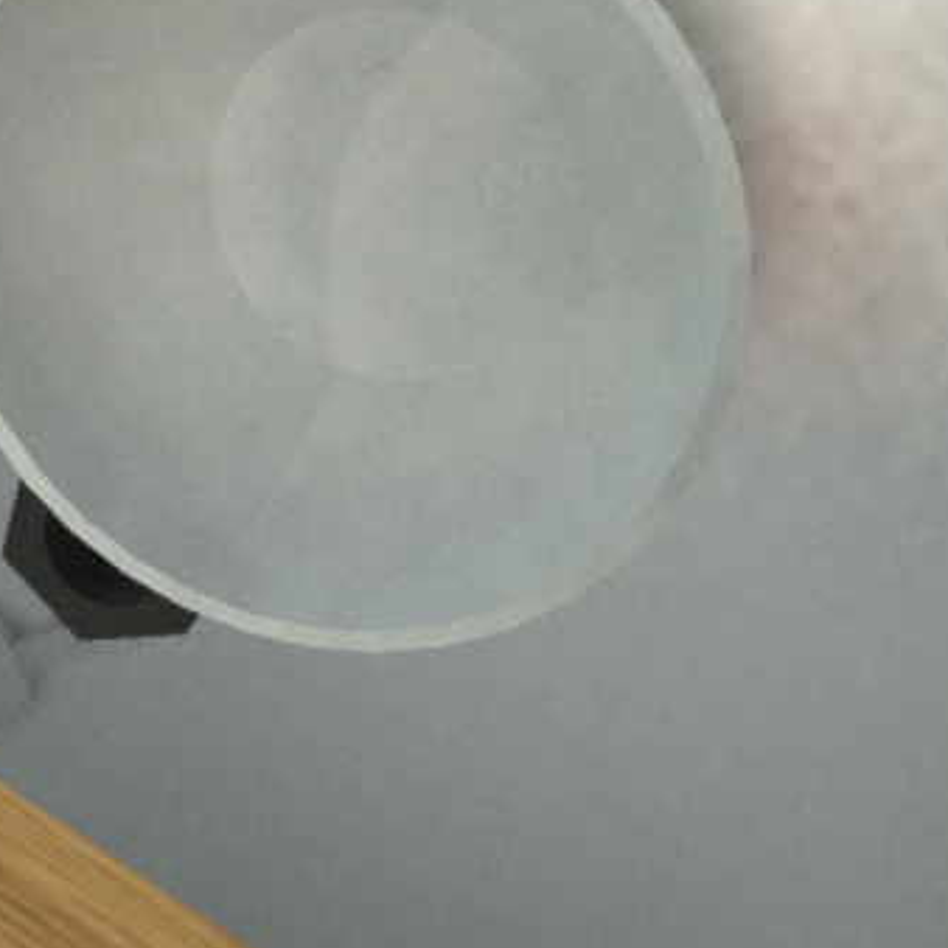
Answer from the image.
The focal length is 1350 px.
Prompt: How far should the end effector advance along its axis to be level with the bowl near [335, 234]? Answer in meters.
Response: 0.107

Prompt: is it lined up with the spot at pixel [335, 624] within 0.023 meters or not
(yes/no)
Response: no

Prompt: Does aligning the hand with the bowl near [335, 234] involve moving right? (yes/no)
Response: no

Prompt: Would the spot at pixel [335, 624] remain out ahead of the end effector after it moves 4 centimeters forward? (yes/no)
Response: yes

